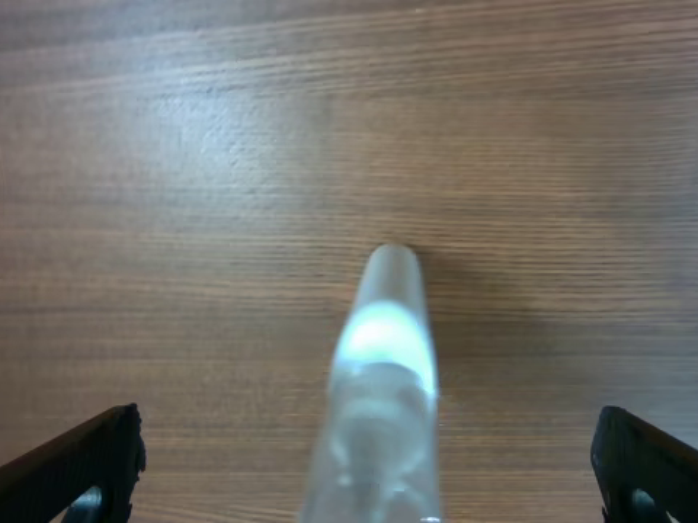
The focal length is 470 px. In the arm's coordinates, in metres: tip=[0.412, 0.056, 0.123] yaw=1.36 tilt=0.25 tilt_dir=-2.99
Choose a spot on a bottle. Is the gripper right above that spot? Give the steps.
Bottle: at (374, 459)
Spot straight below the gripper: (374, 379)
Gap right in the picture ≈ 0.001 m
Gap up in the picture ≈ -0.011 m
Picture right, in the arm's axes = (cos(yaw), sin(yaw)) = (cos(1.36), sin(1.36)) = (0.209, 0.978)
Picture up, in the arm's axes = (-sin(yaw), cos(yaw)) = (-0.978, 0.209)
Move = gap right × picture right + gap up × picture up = 0.001 × (0.209, 0.978) + (-0.011) × (-0.978, 0.209) = (0.011, -0.001) m
Goal = tip + move = (0.412, 0.056) + (0.011, -0.001) = (0.423, 0.055) m
Length of the move = √(0.011² + (-0.001)²) = 0.011 m
Lined up (within 0.02 m)? 0.011 < 0.02, so yes
